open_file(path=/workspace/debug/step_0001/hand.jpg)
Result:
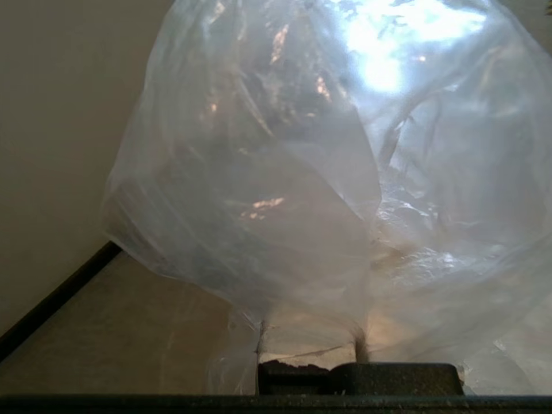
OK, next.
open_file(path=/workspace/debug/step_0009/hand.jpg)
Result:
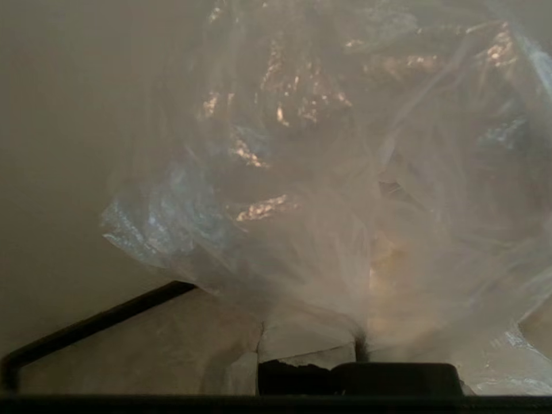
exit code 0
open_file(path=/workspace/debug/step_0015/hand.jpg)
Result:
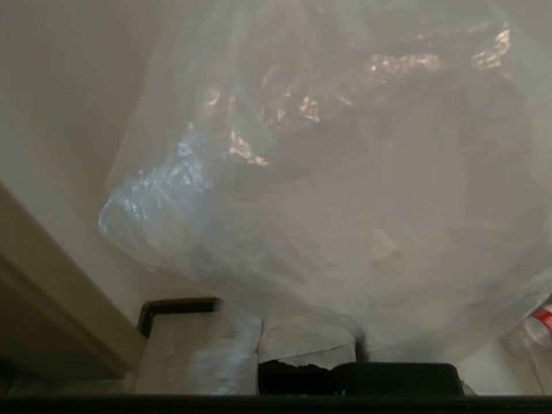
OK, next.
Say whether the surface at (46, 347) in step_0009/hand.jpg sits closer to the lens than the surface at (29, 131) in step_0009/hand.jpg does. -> No
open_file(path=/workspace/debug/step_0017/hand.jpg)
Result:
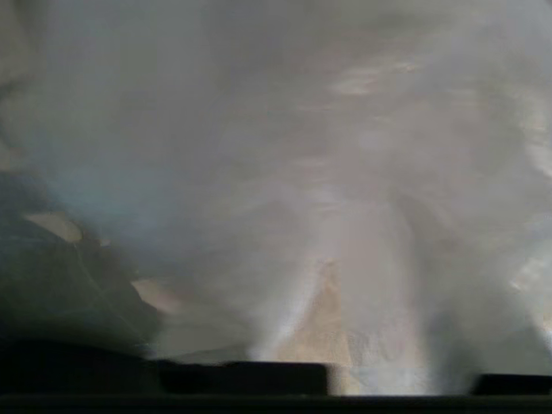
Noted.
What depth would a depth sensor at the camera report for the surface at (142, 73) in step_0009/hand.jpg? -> 19.8 inches
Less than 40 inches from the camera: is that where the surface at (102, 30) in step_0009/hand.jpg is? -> Yes
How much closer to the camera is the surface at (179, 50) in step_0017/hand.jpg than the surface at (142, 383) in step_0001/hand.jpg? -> 19.0 inches
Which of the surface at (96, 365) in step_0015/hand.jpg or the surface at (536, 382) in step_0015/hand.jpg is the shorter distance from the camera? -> The surface at (536, 382) in step_0015/hand.jpg
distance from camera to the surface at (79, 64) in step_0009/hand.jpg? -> 19.1 inches
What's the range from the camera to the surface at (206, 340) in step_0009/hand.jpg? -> 32.0 inches
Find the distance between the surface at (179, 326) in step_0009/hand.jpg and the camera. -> 33.5 inches
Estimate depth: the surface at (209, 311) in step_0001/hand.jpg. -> 33.9 inches
